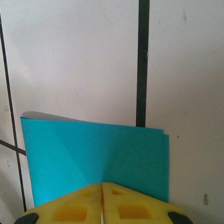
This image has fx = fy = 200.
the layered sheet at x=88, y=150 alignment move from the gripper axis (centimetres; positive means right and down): [-0.7, -1.7]
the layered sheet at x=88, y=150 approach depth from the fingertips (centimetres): 1.1
